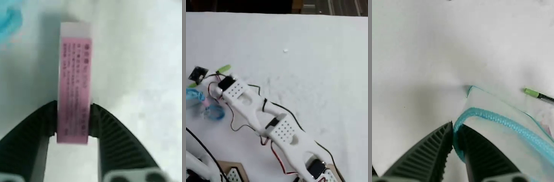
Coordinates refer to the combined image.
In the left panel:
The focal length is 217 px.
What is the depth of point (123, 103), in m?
0.12
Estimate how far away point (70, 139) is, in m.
0.12
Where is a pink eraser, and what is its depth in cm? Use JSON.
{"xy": [75, 62], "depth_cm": 11.4}
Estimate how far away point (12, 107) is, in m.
0.12
